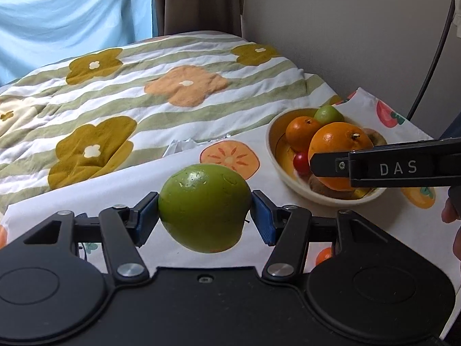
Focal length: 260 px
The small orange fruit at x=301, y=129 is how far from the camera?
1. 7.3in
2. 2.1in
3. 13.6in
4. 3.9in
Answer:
3
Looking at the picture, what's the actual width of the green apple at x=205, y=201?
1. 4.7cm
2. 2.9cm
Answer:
1
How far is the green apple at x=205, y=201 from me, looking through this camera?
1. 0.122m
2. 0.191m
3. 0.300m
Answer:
1
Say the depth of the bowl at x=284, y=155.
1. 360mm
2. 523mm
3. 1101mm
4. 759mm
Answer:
1
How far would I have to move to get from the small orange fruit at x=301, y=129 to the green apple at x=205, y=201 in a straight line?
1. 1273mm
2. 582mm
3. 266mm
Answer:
3
